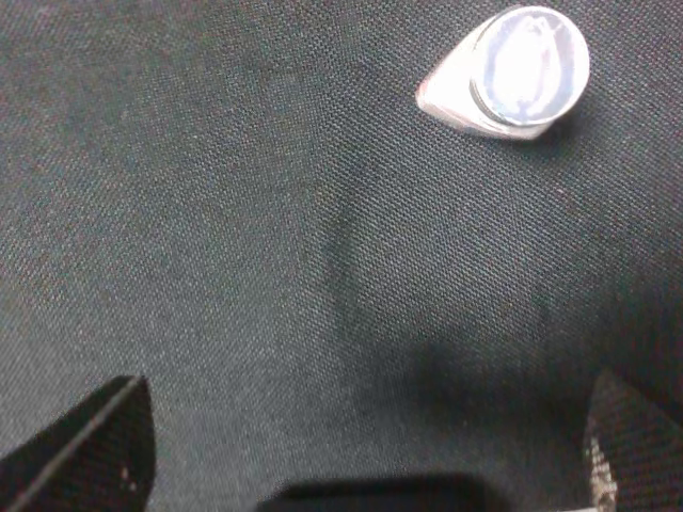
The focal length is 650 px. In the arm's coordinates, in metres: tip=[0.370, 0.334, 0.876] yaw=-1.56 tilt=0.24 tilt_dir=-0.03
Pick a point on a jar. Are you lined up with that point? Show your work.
Jar: pixel (511, 69)
Spot straight below the gripper: (350, 272)
Offset right in the picture ≈ 0.043 m
Offset up in the picture ≈ 0.071 m
Picture right, in the arm's axes = (cos(yaw), sin(yaw)) = (cos(-1.56), sin(-1.56)) = (0.011, -1.000)
Picture up, in the arm's axes = (-sin(yaw), cos(yaw)) = (1.000, 0.011)
Move = offset right × picture right + offset up × picture up = 0.043 × (0.011, -1.000) + 0.071 × (1.000, 0.011) = (0.071, -0.042) m
Target = tip + move = (0.370, 0.334) + (0.071, -0.042) = (0.441, 0.292) m
Length of the move = √(0.071² + (-0.042)²) = 0.082 m
Lined up (within 0.02 m)? 0.082 ≥ 0.02, so no
